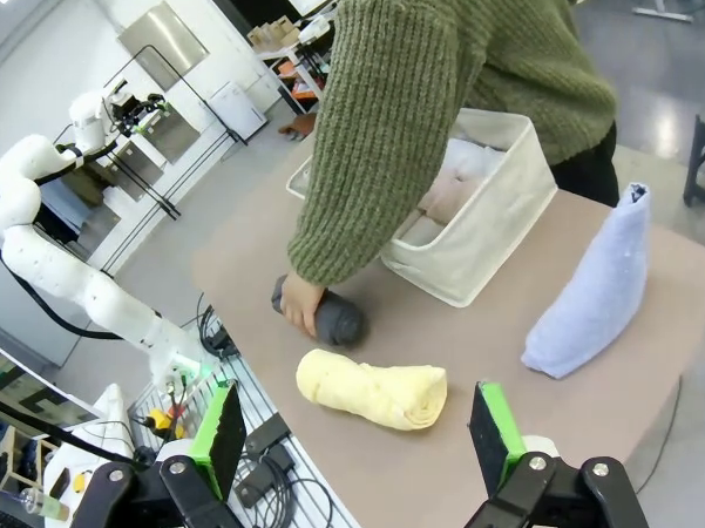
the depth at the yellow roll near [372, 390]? The yellow roll near [372, 390] sits about 20.9in away.
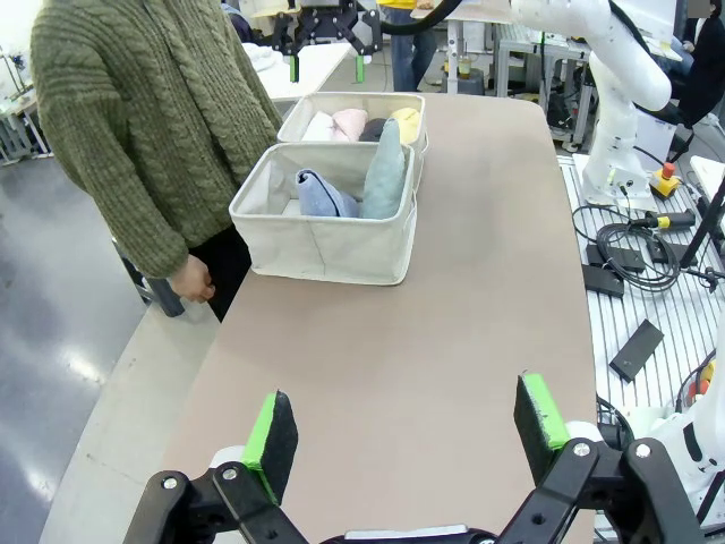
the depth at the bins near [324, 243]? The bins near [324, 243] sits about 24.8in away.
